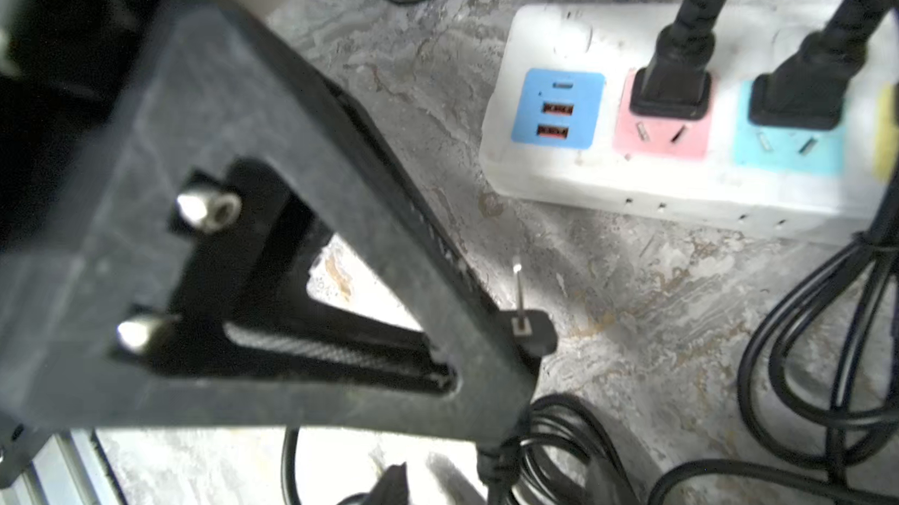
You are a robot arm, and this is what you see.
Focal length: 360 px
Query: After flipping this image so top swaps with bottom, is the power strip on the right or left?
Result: right
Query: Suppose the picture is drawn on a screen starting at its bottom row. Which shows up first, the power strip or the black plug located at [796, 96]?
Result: the power strip
